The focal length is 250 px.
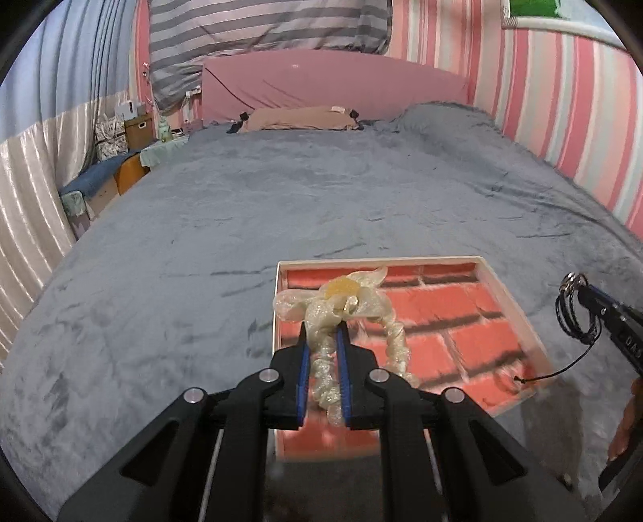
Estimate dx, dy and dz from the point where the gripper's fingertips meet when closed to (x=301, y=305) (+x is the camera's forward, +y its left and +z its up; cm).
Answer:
(0.6, 1.1, 1.1)

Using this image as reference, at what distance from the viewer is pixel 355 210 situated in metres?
0.518

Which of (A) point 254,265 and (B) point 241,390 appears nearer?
(B) point 241,390

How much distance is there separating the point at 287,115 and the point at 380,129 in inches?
22.88

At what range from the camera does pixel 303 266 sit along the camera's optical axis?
1.102 ft

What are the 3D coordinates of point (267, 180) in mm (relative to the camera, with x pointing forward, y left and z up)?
(634, 149, 225)

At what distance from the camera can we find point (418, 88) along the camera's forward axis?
4.461ft

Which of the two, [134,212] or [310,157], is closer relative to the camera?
[134,212]

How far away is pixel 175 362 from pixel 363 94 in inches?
70.14

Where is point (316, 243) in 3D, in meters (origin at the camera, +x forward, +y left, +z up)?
(0.425, 0.011, 0.033)

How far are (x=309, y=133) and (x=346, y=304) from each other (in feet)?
3.903

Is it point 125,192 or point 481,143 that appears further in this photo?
point 481,143

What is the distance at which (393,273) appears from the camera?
36.2 centimetres

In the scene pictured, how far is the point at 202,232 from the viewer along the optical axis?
440 mm

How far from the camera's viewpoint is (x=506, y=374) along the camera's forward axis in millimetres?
227

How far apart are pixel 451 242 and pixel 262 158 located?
0.664 meters

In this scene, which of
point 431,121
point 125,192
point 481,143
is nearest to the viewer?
point 125,192

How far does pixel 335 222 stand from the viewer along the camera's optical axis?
0.479m

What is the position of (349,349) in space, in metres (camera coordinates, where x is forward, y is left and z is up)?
(0.093, -0.011, -0.034)

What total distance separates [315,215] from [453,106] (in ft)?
5.054

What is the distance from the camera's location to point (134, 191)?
0.625 meters

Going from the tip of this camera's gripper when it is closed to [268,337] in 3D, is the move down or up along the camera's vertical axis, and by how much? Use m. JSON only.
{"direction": "down", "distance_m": 0.052}

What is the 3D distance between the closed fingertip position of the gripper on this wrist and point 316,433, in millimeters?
137

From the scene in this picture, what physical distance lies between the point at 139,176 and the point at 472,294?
6.351 ft

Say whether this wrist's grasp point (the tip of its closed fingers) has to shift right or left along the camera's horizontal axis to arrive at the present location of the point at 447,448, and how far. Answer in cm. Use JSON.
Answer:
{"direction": "right", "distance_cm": 3.4}

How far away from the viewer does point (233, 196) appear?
0.559 metres

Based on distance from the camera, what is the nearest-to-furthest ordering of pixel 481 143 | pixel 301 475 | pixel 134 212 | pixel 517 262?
1. pixel 301 475
2. pixel 517 262
3. pixel 134 212
4. pixel 481 143
